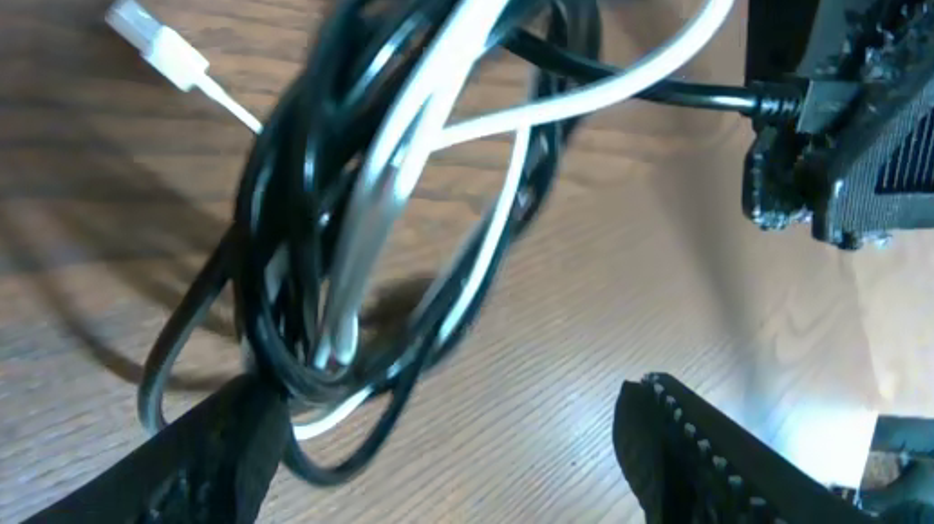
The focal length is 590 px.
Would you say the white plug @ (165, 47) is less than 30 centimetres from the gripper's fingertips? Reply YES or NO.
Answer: YES
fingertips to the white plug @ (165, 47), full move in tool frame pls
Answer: 8.0 centimetres to the left; 3.8 centimetres up; 9.4 centimetres forward
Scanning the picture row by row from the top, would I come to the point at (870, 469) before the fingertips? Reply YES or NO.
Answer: NO
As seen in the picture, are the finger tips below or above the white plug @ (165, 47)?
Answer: below
